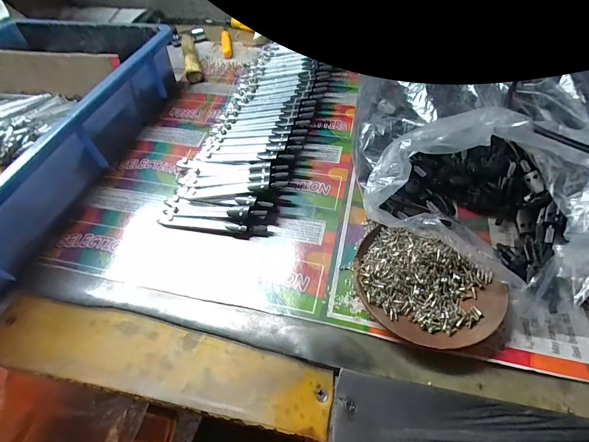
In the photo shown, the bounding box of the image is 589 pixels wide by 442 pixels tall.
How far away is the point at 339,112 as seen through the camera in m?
0.419

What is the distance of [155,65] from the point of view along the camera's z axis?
411mm

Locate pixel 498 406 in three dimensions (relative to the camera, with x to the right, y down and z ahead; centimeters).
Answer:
(13.5, 12.3, 20.7)

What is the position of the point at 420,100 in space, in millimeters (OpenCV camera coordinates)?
(139, -132, 343)

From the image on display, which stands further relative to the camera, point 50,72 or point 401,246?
point 50,72

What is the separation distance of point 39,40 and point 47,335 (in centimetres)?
48.4

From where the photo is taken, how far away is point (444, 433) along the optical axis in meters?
0.199

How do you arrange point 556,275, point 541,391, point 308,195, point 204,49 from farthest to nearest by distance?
point 204,49
point 308,195
point 556,275
point 541,391

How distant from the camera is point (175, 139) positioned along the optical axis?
1.312 feet

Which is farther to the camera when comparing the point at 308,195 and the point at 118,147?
the point at 118,147

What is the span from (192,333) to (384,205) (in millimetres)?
204

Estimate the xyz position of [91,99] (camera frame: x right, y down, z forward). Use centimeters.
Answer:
(-20.9, -12.5, 32.1)

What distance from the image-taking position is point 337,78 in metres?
0.462

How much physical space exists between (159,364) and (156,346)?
1.5cm

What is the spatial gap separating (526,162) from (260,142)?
27.0cm

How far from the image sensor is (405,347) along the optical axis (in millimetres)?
240

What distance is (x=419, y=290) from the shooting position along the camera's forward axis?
0.249 m

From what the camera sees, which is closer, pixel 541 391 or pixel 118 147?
pixel 541 391

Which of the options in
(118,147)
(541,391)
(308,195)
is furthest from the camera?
(118,147)

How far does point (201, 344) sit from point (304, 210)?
0.158 metres

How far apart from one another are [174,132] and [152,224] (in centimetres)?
14.9

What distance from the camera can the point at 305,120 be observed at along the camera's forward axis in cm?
35.9

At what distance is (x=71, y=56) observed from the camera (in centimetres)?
36.6
